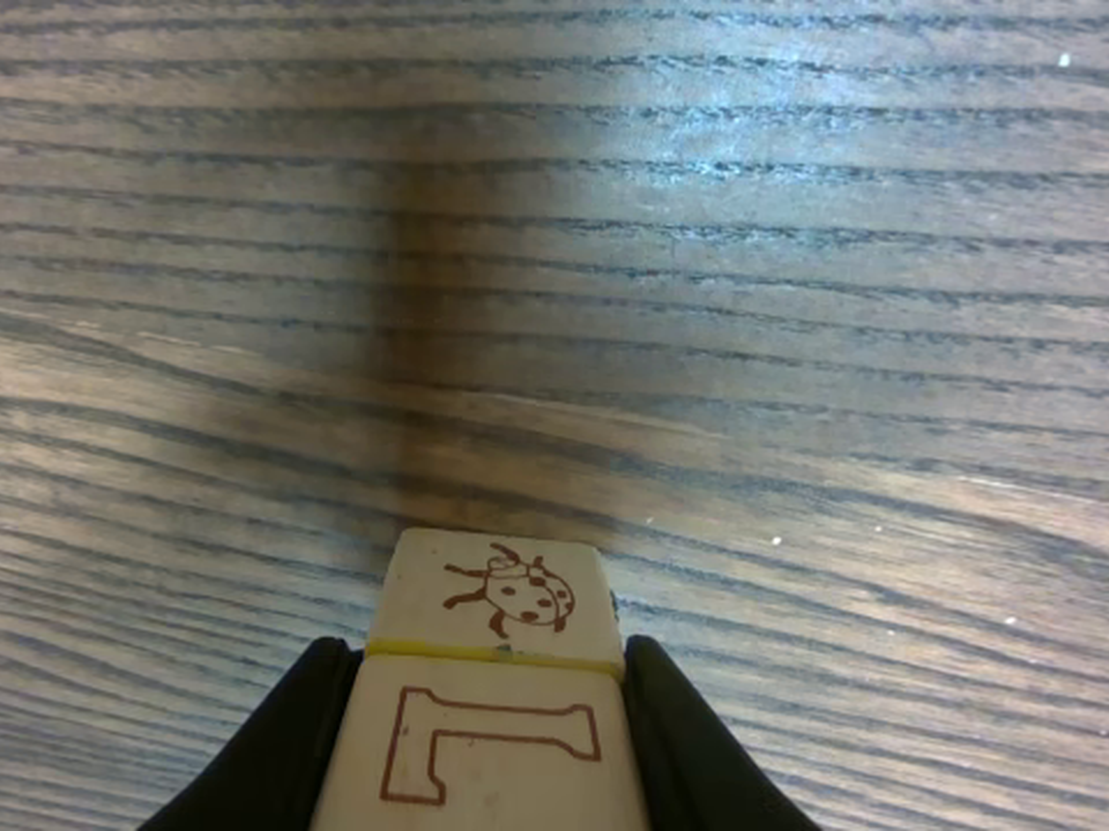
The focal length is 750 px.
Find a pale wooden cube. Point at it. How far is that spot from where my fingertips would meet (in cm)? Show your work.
Where the fingertips would meet: pixel (458, 682), depth: about 9.5 cm
Pale wooden cube: pixel (486, 746), depth: about 7.4 cm
Ahead = object depth - fingertip depth = 7.4 - 9.5 = -2.1 cm
Right of the fingertips: about 0.3 cm
Down from the fingertips: about -0.1 cm
Straight-line distance = sqrt(ahead^2 + right^2 + down^2) = sqrt((-2.1)^2 + 0.3^2 + (-0.1)^2) = 2.1 cm
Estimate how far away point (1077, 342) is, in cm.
10.0
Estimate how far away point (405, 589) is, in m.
0.10
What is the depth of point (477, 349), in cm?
10.6
